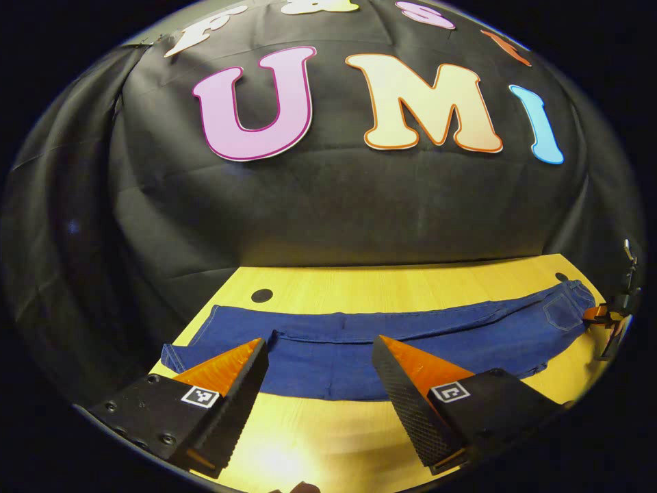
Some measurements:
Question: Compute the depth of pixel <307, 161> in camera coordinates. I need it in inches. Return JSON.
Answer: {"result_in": 16.4}

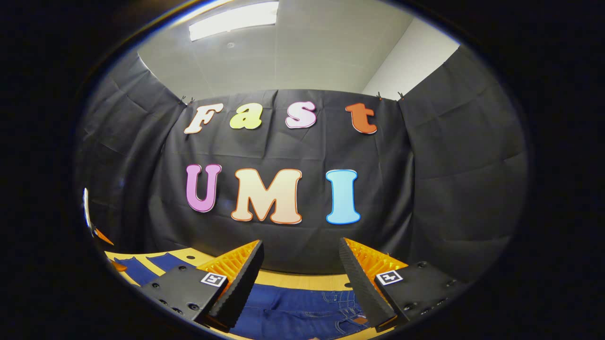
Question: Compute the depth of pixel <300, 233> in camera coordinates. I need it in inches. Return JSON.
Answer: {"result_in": 23.8}

